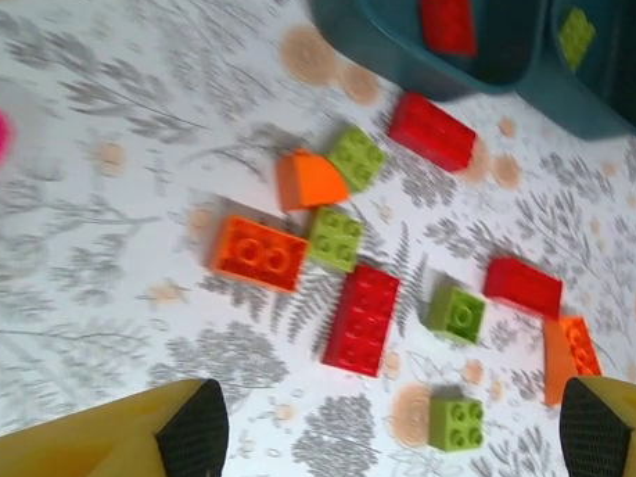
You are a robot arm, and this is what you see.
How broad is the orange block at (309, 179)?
3.9 cm.
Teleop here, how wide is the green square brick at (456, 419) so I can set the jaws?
3.6 cm.
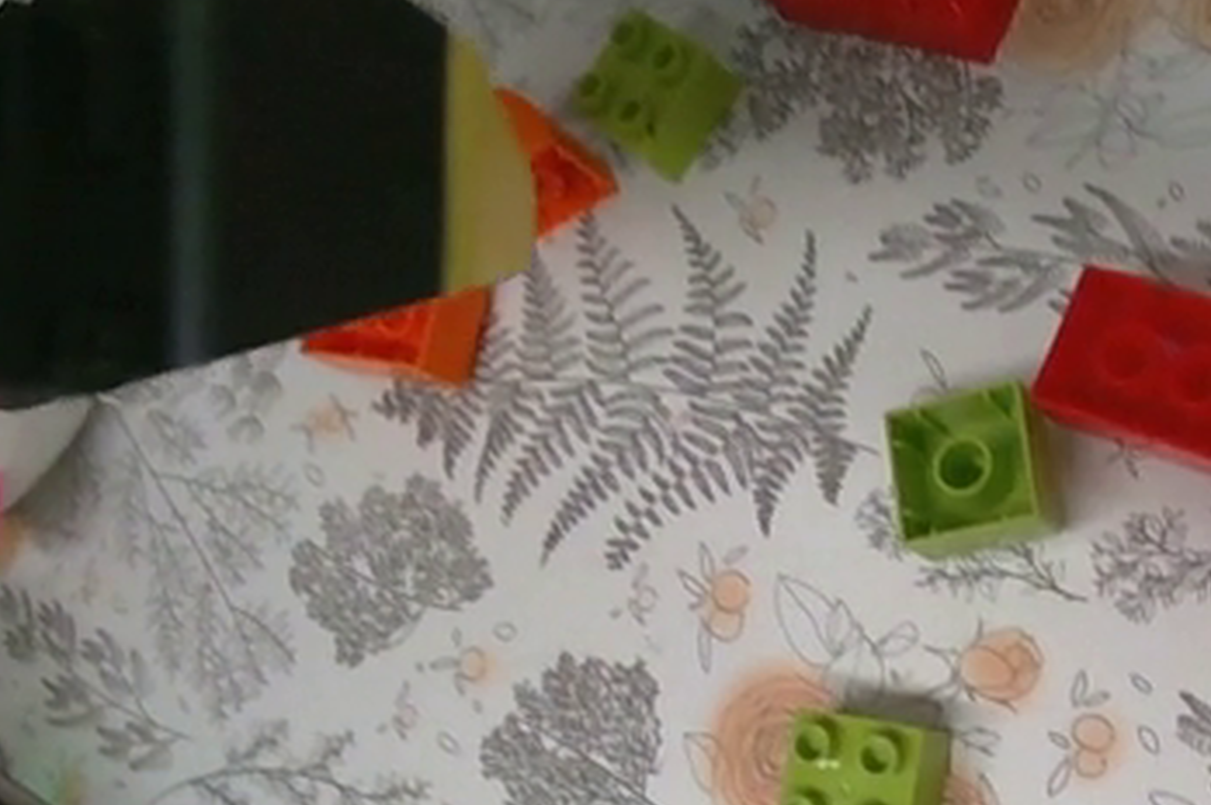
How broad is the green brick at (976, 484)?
3.3 cm.
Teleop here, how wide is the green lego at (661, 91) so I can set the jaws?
3.4 cm.
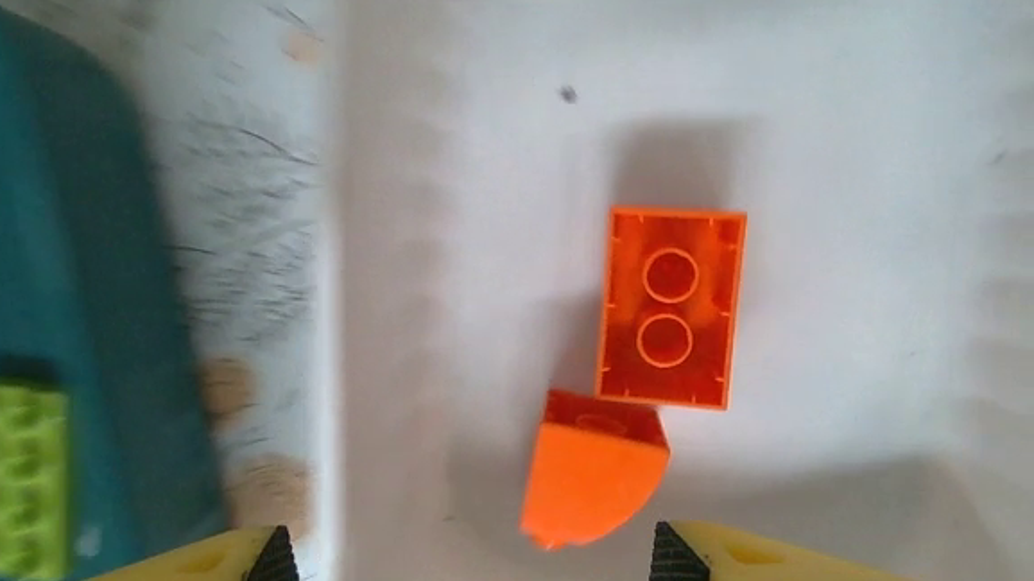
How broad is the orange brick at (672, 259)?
3.0 cm.
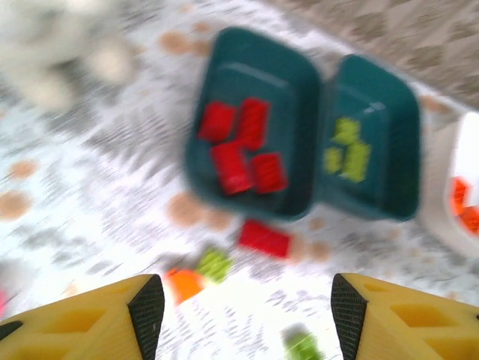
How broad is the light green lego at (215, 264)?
3.3 cm.
